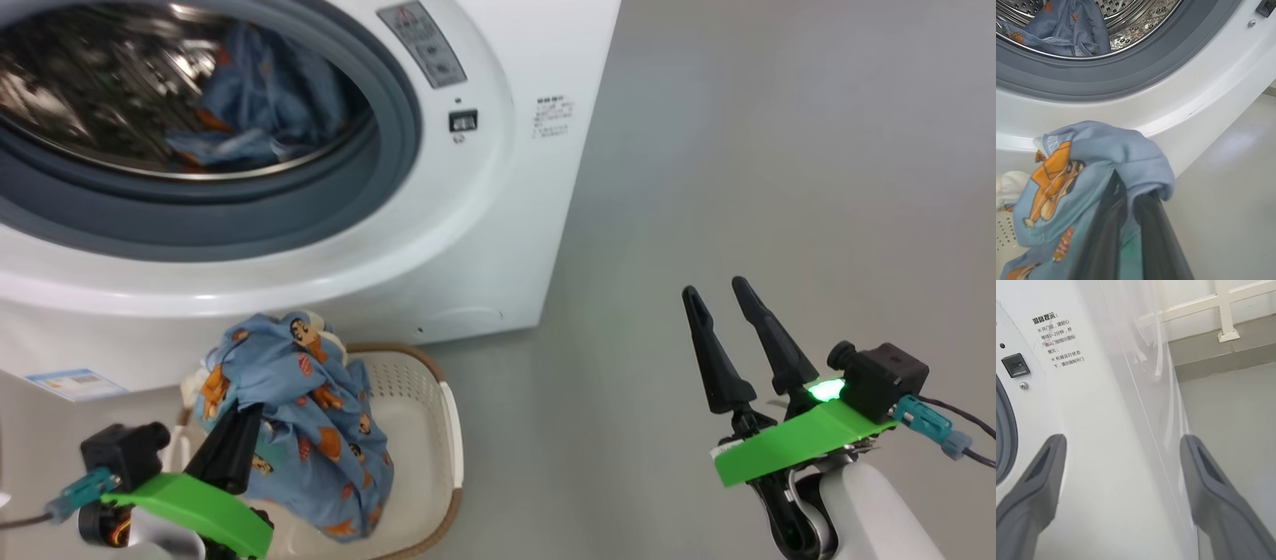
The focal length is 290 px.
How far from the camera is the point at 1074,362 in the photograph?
23.1cm

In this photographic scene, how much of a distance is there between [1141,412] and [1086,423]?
0.061m

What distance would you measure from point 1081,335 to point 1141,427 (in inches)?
4.46

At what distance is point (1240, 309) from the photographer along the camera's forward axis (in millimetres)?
988

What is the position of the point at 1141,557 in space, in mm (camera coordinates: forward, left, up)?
(402, -7, -184)

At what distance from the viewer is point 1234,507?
0.076 metres

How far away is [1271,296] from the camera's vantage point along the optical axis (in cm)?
95.3

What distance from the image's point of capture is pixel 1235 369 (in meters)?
0.949

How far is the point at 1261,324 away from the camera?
3.271 ft

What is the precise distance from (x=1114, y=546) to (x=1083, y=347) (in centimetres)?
28.4

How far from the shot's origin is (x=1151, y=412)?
1.120 feet

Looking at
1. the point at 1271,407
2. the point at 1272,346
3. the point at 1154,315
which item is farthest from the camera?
the point at 1272,346

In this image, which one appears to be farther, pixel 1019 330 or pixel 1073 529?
pixel 1073 529

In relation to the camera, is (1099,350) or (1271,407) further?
(1271,407)

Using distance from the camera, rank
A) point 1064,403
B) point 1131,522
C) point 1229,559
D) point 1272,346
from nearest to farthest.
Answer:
point 1229,559
point 1064,403
point 1131,522
point 1272,346

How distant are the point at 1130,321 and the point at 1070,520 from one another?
0.833 ft

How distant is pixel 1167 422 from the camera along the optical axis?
0.438m

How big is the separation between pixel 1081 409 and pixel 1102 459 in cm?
6.2

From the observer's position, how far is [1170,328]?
101.1cm

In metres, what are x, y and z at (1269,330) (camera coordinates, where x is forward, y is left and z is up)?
(0.949, -0.434, 0.294)

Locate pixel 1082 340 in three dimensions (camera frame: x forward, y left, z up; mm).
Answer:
(219, 42, 62)

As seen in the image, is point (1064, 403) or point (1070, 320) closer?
point (1070, 320)
